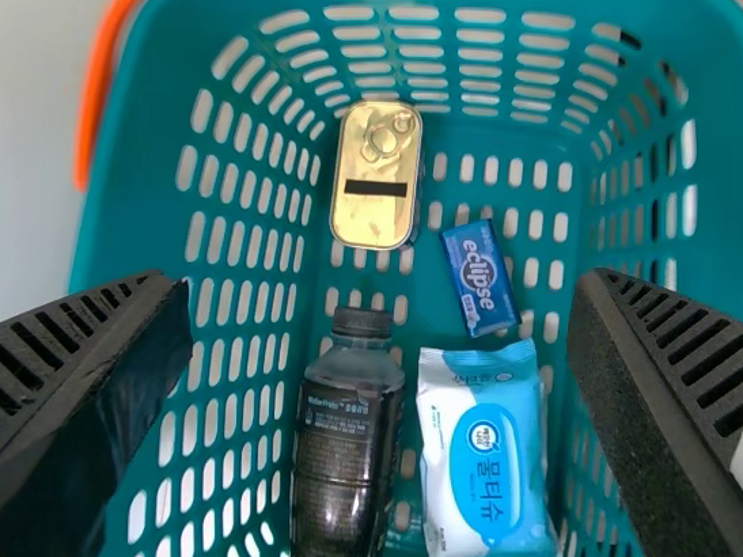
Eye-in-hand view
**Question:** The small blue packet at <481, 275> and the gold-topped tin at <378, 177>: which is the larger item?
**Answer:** The gold-topped tin.

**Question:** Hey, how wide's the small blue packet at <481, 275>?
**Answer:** 1.4 inches.

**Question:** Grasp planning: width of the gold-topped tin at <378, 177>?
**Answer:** 2.2 inches.

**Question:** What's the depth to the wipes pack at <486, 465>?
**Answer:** 12.6 inches.

